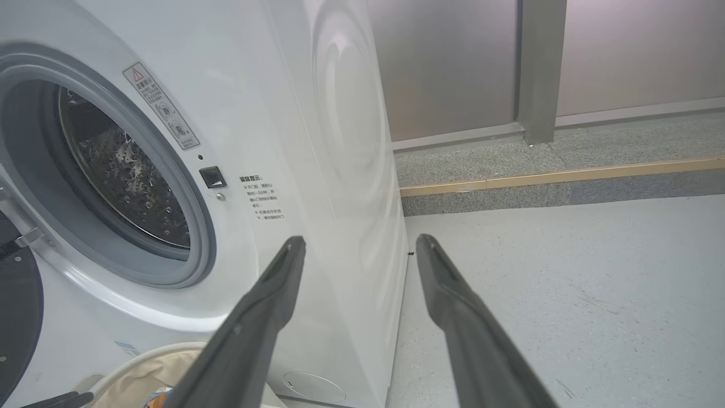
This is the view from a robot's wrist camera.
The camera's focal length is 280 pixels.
depth of the steel drum at (x=125, y=169): 48.4 cm
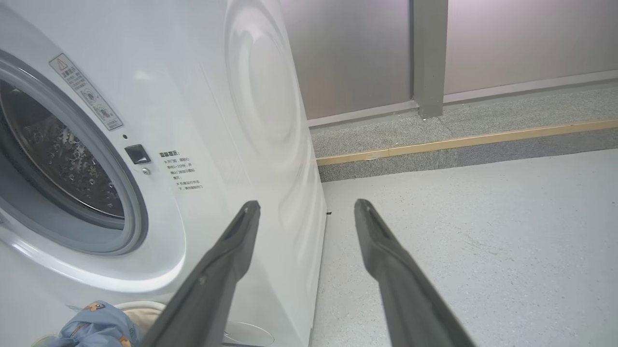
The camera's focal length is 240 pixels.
depth of the washing machine at (x=231, y=97): 28.5 cm
